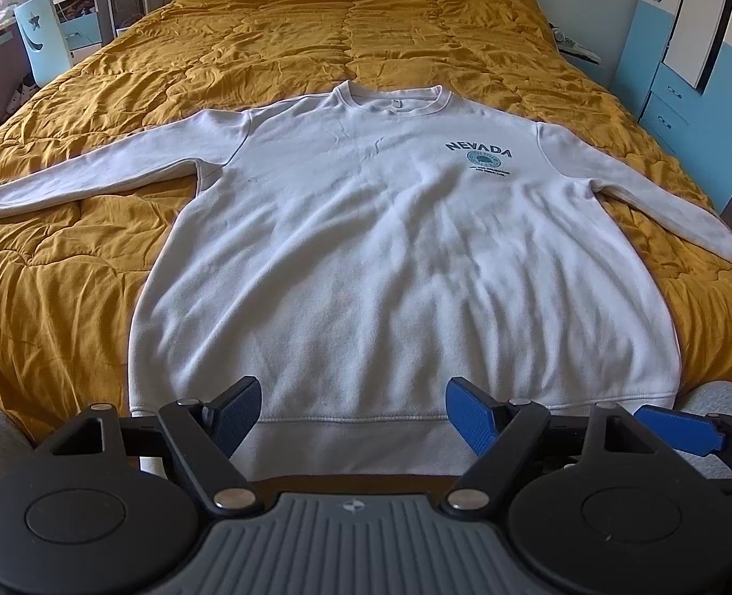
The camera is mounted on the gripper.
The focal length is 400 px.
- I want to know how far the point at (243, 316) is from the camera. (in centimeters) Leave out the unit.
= 27.5
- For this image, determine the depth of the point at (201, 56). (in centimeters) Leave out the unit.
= 78.4
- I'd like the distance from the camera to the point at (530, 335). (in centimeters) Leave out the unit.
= 29.3
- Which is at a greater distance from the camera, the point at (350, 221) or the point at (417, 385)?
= point at (350, 221)
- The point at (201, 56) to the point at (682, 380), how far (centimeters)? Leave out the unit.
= 109.4
